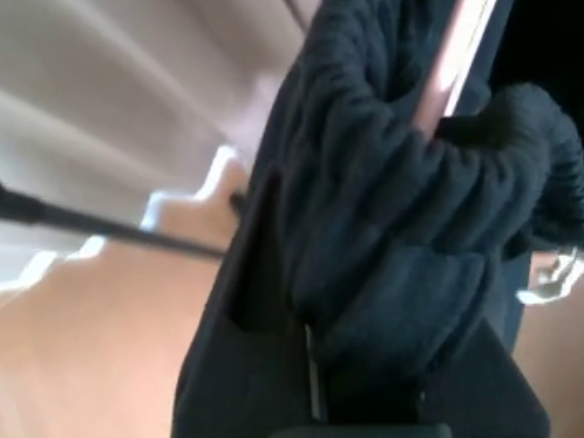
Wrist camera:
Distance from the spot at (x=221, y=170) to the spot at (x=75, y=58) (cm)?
55.6 cm
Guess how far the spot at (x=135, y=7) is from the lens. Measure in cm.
74.6 cm
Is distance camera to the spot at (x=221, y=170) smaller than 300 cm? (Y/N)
Y
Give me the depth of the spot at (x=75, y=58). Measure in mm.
785 mm
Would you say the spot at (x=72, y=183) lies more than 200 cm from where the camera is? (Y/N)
N
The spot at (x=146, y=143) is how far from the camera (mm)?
1064 mm
